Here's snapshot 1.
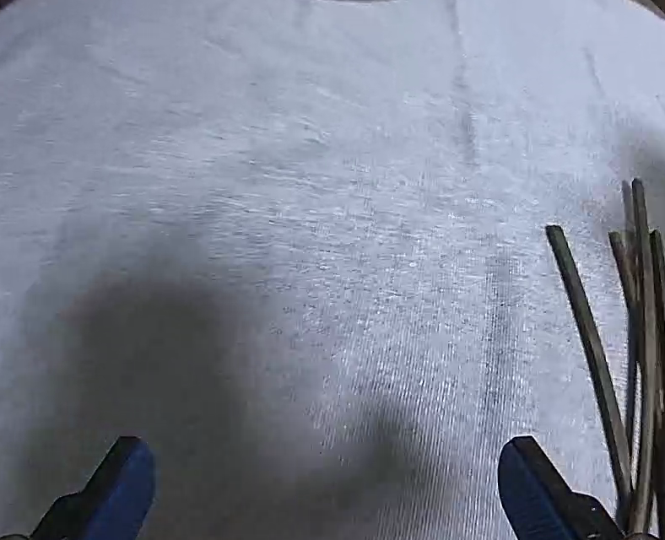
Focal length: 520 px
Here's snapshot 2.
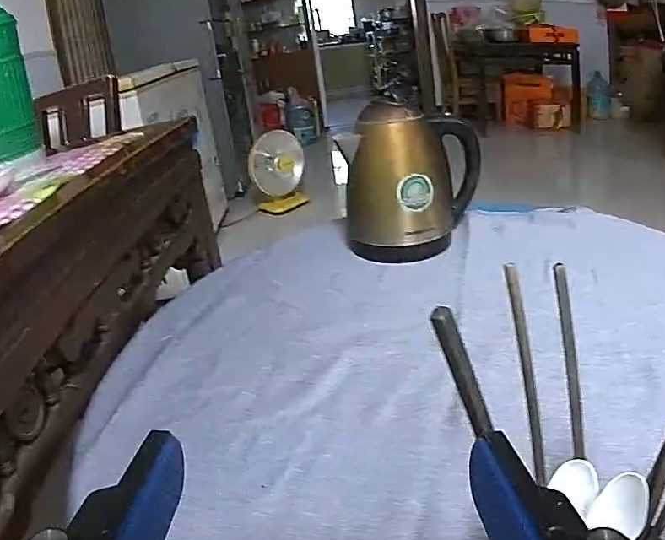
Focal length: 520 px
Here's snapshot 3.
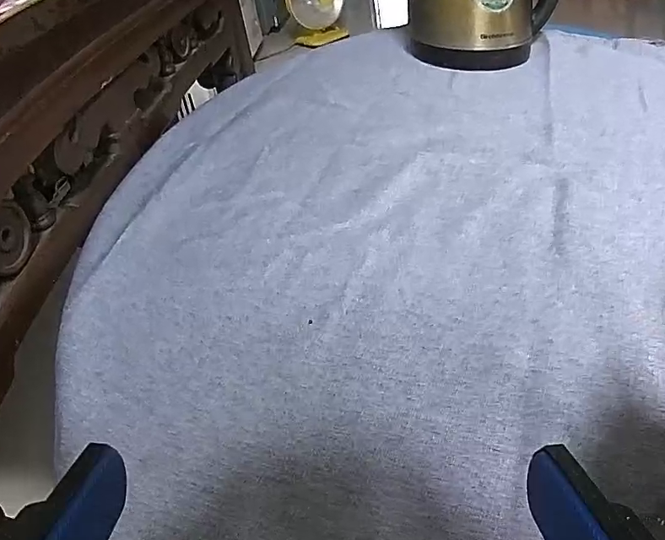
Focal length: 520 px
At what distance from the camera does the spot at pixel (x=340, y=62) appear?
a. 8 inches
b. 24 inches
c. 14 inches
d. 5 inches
b

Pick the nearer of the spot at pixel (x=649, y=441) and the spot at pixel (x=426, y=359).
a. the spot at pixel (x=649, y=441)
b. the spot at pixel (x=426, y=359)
a

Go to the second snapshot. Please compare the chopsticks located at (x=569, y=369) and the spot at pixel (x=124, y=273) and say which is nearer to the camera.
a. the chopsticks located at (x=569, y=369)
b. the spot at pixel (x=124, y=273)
a

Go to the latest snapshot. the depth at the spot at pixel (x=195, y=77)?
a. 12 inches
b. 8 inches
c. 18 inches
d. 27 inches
d

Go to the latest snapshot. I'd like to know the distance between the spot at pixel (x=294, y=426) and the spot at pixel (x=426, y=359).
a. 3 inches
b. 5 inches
a

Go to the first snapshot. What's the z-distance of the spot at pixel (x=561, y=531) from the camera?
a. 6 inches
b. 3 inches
b

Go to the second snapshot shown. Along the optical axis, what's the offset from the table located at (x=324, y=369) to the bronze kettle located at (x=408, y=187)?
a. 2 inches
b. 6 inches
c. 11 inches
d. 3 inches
b

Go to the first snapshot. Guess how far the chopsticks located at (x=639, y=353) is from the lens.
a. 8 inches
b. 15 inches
a

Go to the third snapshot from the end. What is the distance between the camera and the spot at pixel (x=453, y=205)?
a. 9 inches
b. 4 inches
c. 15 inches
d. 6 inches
a

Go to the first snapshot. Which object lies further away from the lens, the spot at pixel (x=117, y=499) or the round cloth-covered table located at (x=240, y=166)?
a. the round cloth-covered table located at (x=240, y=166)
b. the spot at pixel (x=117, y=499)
a

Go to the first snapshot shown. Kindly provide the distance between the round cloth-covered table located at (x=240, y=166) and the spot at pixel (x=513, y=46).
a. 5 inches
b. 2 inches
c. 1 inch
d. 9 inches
d

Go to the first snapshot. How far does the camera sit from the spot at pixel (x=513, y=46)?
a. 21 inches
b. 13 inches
b

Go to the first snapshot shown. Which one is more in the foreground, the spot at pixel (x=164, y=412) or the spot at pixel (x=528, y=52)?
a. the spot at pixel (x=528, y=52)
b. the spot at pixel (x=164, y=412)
b

